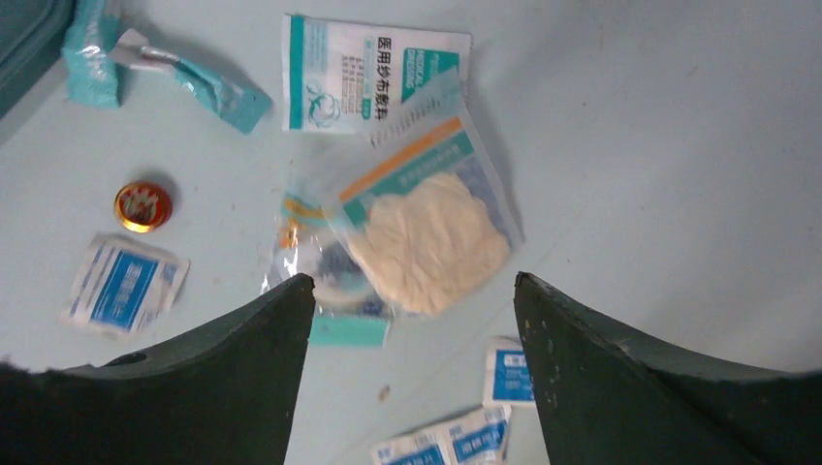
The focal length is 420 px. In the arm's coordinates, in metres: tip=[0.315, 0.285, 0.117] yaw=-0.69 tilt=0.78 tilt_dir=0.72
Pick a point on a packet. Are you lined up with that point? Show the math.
Packet: pixel (358, 67)
Going straight down, the gripper lands at: (392, 250)
Error right in the image: about -0.015 m
Error up in the image: about 0.098 m
Image right, in the arm's axes = (cos(yaw), sin(yaw)) = (cos(-0.69), sin(-0.69)) = (0.771, -0.637)
Image up, in the arm's axes = (-sin(yaw), cos(yaw)) = (0.637, 0.771)
Move = error right * image right + error up * image up = -0.015 * (0.771, -0.637) + 0.098 * (0.637, 0.771) = (0.051, 0.085) m
Target = tip + move = (0.315, 0.285) + (0.051, 0.085) = (0.366, 0.370) m
Length of the move = sqrt(0.051^2 + 0.085^2) = 0.099 m
Lined up (within 0.02 m)? 0.099 >= 0.02, so no
